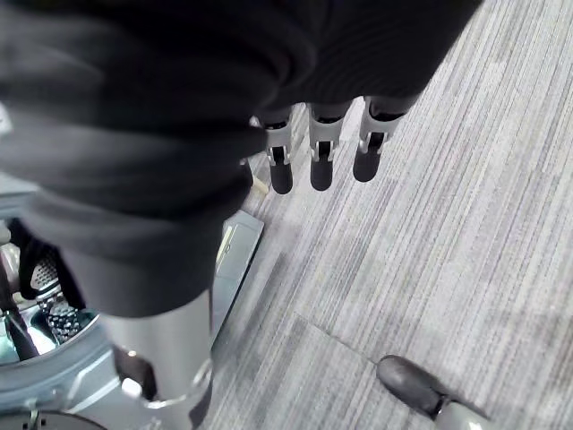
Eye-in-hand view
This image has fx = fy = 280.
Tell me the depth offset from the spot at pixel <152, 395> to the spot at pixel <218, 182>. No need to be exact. Approximately -22 millimetres.
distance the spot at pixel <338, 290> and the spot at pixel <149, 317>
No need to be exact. Approximately 560 millimetres.
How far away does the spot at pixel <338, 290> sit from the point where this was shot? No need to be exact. Approximately 591 millimetres.
